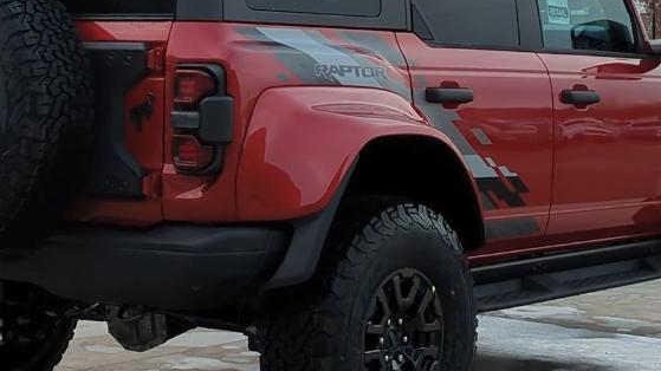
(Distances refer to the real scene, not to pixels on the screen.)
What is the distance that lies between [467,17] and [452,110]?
0.55m

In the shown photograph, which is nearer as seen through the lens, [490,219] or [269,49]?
[269,49]

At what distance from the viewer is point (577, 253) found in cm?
623

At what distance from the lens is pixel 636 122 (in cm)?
634

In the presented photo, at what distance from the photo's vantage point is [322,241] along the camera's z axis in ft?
15.0

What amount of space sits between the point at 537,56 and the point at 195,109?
1947 mm

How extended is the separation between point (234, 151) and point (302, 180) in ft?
0.75

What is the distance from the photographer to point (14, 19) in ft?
14.4

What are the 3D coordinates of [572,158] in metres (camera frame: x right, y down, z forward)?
(1.00, -0.11, 5.94)

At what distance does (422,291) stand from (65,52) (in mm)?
1467

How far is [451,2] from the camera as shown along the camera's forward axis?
5614 millimetres

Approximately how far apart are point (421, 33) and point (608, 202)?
1353 mm

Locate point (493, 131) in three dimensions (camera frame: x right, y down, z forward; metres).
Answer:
(0.62, -0.20, 5.48)

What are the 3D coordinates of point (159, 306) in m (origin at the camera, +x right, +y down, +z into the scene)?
(-0.54, 0.38, 4.55)

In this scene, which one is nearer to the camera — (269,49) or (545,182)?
(269,49)

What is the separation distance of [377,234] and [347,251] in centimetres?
14

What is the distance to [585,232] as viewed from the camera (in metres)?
6.22

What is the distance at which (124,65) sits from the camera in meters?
4.54

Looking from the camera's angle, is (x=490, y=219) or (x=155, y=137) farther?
(x=490, y=219)

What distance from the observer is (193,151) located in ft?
14.6

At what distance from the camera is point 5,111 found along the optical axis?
4.34 metres
